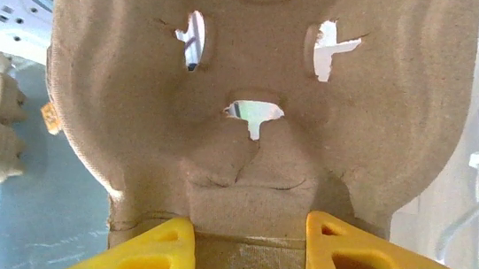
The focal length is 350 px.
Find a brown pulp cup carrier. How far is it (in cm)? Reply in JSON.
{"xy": [266, 26], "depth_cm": 13.1}
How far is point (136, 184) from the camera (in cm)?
9.3
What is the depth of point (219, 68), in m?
0.13
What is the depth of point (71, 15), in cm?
8.6
